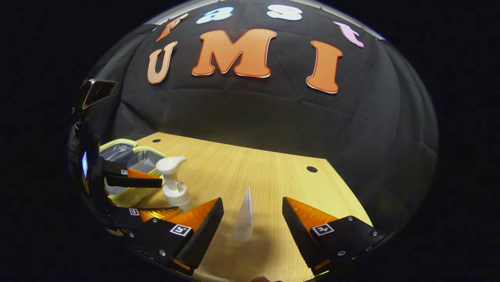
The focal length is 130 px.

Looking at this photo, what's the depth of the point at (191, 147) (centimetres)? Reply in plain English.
The point at (191, 147) appears at a camera distance of 56.8 cm.

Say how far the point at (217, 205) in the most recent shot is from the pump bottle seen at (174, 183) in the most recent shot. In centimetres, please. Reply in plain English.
A straight line from the point at (217, 205) in the most recent shot to the pump bottle seen at (174, 183) in the most recent shot would be 9.5 cm long.

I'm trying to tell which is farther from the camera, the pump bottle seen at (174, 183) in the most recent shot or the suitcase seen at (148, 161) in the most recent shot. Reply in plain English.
Out of the pump bottle seen at (174, 183) in the most recent shot and the suitcase seen at (148, 161) in the most recent shot, the one further from the camera is the suitcase.

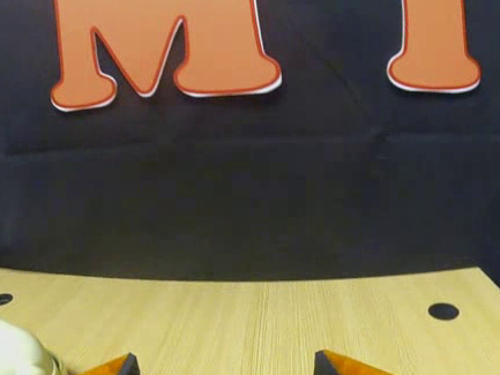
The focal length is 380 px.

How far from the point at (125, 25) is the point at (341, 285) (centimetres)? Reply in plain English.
The segment joining the point at (341, 285) and the point at (125, 25) has a length of 59.3 cm.

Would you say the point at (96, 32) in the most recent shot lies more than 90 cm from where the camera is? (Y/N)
N

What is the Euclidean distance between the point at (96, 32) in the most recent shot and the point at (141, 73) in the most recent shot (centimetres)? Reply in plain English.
The 3D distance between the point at (96, 32) in the most recent shot and the point at (141, 73) in the most recent shot comes to 10.5 cm.

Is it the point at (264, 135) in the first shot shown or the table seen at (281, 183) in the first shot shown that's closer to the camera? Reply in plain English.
Weighing the point at (264, 135) in the first shot shown against the table seen at (281, 183) in the first shot shown for camera distance, the nearer is the table seen at (281, 183) in the first shot shown.

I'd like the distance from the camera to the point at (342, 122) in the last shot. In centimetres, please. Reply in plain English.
The point at (342, 122) in the last shot has a depth from the camera of 50.6 cm.

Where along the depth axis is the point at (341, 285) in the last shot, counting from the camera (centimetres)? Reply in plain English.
The point at (341, 285) in the last shot appears at a camera distance of 62.5 cm.

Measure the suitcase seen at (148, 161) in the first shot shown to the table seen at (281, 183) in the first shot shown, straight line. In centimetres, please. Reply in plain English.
The table seen at (281, 183) in the first shot shown lies at a distance from the suitcase seen at (148, 161) in the first shot shown of about 51.0 cm.

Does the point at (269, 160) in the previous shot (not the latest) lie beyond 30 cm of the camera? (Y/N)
Y

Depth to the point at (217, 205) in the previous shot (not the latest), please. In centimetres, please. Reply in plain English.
The distance from the camera to the point at (217, 205) in the previous shot (not the latest) is 12.7 cm.

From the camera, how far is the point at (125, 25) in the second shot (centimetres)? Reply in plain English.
Along the camera's viewing axis, the point at (125, 25) in the second shot is 46.2 cm out.

